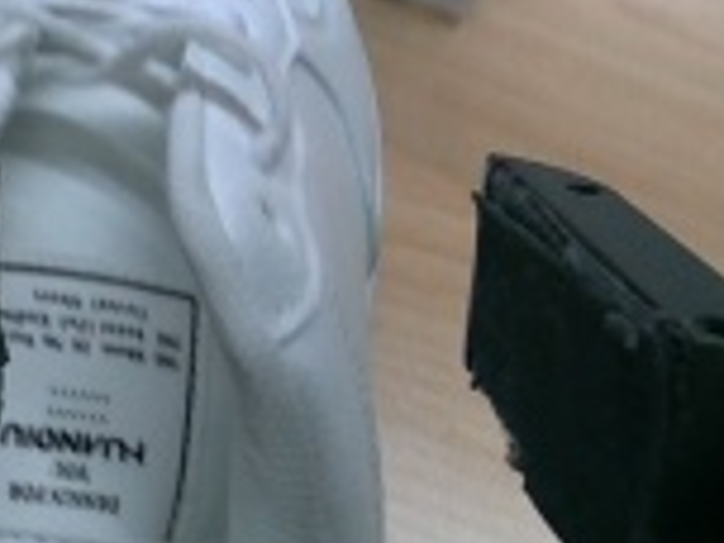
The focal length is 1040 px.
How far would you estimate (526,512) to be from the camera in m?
0.235

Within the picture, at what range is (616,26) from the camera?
0.313 meters

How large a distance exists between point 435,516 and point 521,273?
143 mm

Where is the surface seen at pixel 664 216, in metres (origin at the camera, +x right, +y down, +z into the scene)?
(0.074, -0.015, 0.281)

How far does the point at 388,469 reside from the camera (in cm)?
23.3

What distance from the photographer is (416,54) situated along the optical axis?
0.294m

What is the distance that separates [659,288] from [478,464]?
160mm

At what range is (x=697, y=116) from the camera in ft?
0.986

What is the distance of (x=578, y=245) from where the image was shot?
0.300ft

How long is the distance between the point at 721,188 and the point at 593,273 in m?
0.216

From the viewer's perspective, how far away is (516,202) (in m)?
0.100

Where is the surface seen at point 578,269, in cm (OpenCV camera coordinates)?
(1.7, 0.0, 8.9)

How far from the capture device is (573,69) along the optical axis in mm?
301

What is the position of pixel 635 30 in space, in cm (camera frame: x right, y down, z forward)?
(7.6, -6.9, 31.3)

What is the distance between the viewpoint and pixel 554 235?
94 mm
